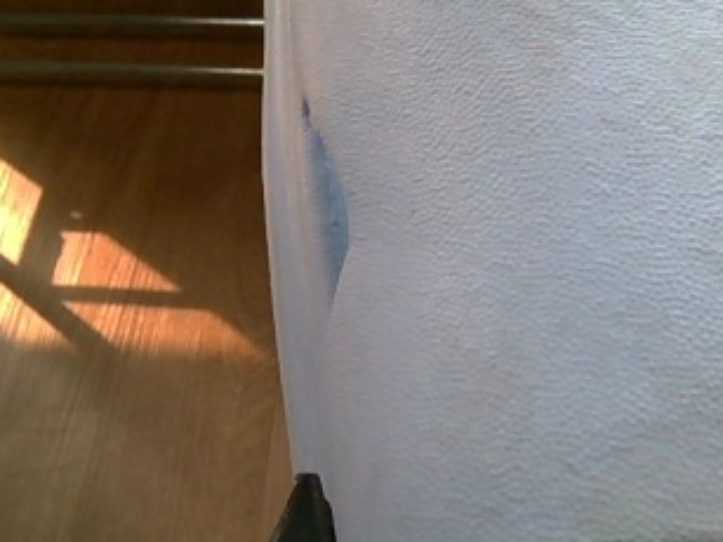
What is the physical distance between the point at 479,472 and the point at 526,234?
0.020 m

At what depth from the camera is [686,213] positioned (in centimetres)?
7.6

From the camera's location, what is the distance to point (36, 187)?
0.698m

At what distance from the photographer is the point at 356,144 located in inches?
3.32

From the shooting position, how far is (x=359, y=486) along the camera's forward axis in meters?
0.073

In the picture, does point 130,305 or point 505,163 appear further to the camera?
point 130,305

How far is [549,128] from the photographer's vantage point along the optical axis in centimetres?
8.0

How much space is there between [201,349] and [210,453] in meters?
0.076

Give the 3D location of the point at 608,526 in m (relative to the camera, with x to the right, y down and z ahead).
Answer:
(0.017, 0.018, 0.066)

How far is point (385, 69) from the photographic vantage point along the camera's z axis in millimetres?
87

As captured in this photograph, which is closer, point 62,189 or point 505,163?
point 505,163

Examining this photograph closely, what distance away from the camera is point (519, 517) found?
67 millimetres

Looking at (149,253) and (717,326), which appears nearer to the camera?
(717,326)

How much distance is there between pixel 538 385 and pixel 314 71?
0.038 meters

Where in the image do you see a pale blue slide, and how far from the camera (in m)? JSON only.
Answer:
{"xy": [658, 192], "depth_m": 0.077}

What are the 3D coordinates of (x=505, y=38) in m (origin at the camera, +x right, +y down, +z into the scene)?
(0.013, -0.020, 0.085)

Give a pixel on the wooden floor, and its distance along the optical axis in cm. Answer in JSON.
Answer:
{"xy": [1, 500], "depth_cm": 55.7}

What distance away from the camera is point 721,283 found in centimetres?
7.4
